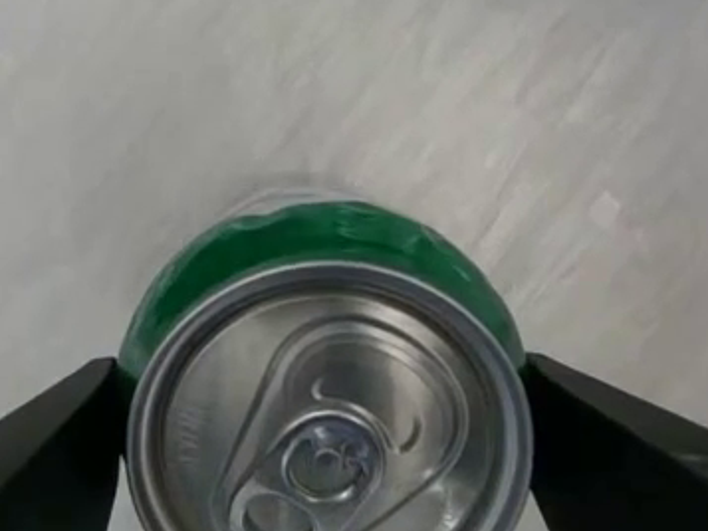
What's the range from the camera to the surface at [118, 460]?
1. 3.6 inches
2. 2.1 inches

1

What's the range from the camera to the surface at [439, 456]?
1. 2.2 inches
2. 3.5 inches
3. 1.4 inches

2

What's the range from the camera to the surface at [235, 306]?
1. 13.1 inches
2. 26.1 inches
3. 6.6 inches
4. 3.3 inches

4

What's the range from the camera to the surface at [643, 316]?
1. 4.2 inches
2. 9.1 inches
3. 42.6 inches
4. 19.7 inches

2

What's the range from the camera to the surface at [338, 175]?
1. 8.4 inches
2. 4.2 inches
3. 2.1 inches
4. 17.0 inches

1

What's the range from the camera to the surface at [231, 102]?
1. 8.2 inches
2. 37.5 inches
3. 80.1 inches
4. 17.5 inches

1

